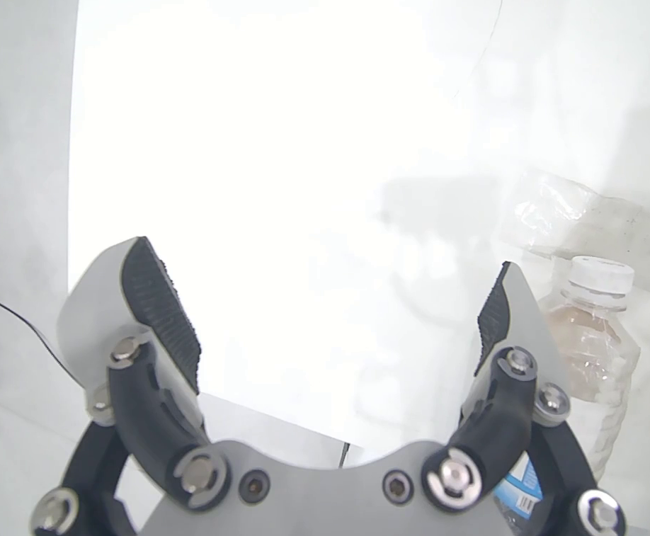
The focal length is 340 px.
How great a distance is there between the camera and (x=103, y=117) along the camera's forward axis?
0.243 meters

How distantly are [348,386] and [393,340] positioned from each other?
5.4 cm

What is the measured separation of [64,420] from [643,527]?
1.647 metres

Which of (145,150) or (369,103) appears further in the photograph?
(145,150)

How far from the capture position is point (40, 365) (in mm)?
1210

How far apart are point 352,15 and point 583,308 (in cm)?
21.4

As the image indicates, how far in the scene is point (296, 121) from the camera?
21.6 cm

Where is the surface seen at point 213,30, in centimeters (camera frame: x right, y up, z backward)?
(-7.4, 15.7, -20.9)

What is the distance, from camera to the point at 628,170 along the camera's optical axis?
18.4 cm

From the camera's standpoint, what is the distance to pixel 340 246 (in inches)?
9.27

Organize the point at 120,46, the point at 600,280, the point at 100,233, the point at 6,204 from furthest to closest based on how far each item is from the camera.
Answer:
the point at 6,204 > the point at 100,233 > the point at 120,46 > the point at 600,280

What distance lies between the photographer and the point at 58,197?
1002mm

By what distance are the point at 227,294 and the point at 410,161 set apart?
0.167m

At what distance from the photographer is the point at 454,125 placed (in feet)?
0.649

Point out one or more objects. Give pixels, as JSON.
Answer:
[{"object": "water bottle", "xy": [599, 333]}]

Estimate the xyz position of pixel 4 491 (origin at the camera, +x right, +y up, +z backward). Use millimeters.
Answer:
(-1497, -1047, -1499)

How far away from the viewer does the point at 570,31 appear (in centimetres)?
17.0

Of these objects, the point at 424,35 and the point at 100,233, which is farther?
the point at 100,233
